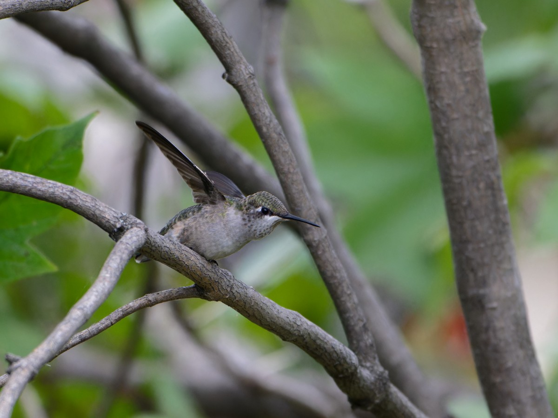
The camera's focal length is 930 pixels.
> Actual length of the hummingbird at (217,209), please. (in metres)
About 0.087 m.
